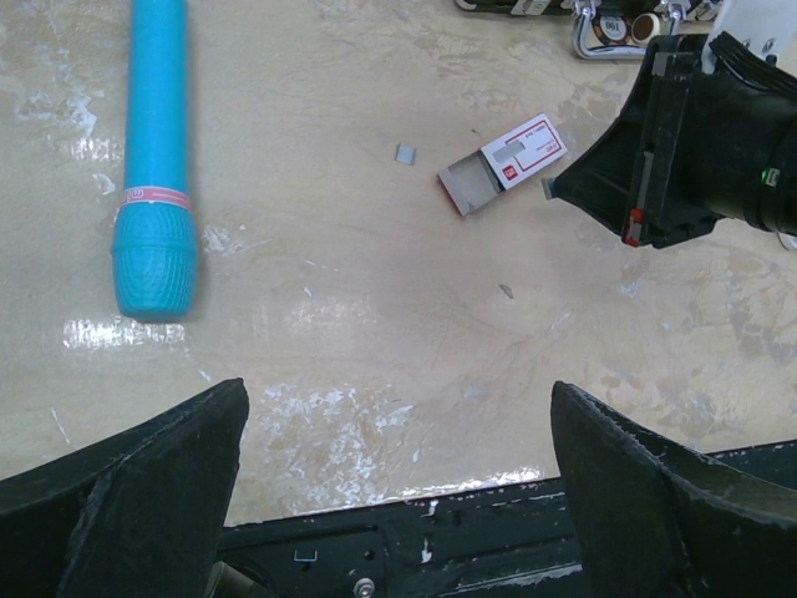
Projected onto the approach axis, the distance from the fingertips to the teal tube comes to 5.4 inches.
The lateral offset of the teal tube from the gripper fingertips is 5.5 inches to the left.
